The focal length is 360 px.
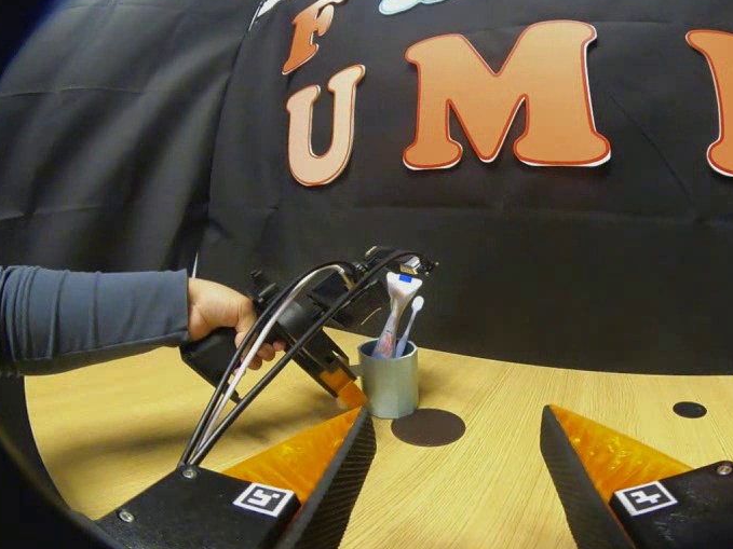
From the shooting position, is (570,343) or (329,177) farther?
(329,177)

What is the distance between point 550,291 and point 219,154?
0.98 meters

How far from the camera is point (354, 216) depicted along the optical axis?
705mm

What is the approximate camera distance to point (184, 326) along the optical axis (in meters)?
0.30

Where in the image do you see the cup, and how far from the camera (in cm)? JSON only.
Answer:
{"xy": [390, 383], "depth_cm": 39.7}

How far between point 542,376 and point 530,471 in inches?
9.73

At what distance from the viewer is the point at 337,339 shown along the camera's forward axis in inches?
28.94

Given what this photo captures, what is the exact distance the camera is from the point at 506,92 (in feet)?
1.44

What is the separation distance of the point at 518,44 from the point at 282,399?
0.72 metres

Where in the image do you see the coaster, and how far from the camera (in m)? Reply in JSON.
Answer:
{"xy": [429, 427], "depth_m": 0.375}

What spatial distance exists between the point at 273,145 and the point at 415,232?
528mm

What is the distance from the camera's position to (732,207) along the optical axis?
25.6cm

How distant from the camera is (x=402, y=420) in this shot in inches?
15.61

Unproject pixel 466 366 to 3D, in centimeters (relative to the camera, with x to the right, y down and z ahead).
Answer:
(16.4, 17.8, 54.8)

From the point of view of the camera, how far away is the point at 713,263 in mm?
295

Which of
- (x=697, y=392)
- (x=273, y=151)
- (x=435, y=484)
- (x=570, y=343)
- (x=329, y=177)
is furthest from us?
(x=273, y=151)

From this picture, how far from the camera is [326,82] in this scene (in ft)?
2.30

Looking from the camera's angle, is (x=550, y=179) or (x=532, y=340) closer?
(x=550, y=179)

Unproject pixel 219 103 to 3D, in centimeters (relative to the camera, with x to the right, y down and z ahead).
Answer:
(-51.3, -59.6, 90.7)
